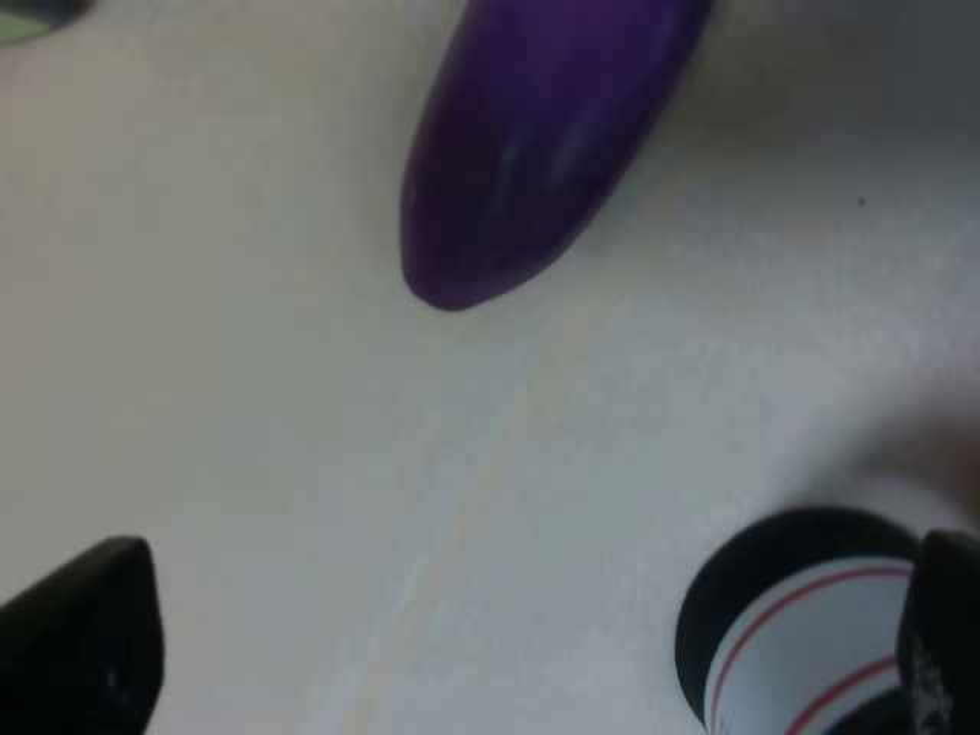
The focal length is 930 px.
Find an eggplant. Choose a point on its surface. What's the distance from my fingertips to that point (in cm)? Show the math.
Where the fingertips would meet: pixel (523, 599), depth ≈ 12.4 cm
Eggplant: pixel (536, 138), depth ≈ 21.6 cm
Ahead = object depth - fingertip depth = 21.6 - 12.4 = 9.2 cm
Right of the fingertips ≈ 0.5 cm
Down from the fingertips ≈ -8.5 cm
Distance = sqrt(ahead^2 + right^2 + down^2) = sqrt(9.2^2 + 0.5^2 + (-8.5)^2) = 12.5 cm
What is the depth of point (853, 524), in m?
0.26
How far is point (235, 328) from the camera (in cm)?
24.5
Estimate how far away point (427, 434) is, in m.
0.26
